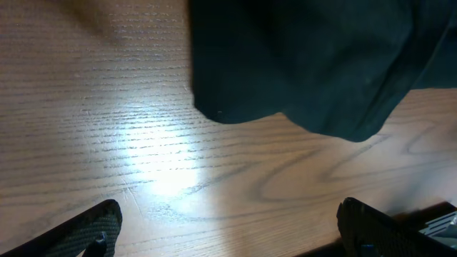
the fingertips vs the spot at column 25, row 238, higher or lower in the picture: higher
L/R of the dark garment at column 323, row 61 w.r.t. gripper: right
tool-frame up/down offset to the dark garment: up by 4 centimetres
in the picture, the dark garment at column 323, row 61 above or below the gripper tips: above
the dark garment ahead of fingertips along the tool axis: 12 centimetres
